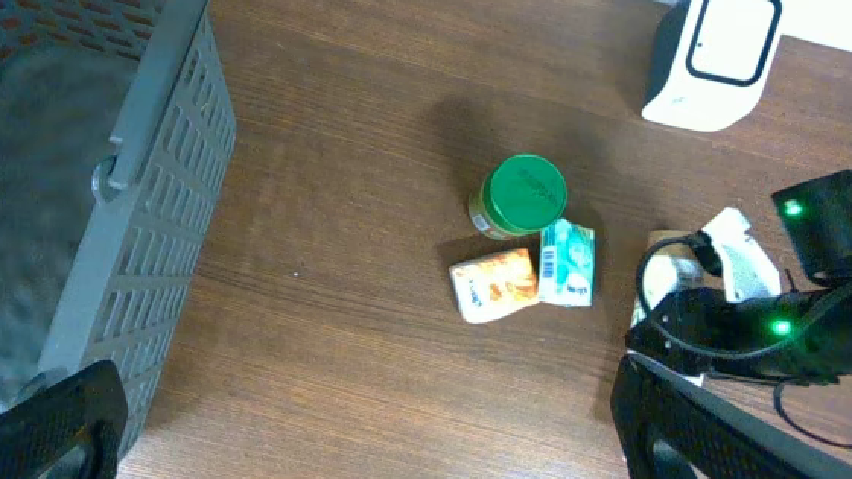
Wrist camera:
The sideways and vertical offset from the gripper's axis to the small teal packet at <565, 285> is 6.9 inches right and 7.3 inches down.
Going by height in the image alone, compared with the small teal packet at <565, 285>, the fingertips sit lower.
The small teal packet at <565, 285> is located 15.6 inches from the end effector's fingertips.
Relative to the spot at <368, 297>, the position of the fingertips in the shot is lower.
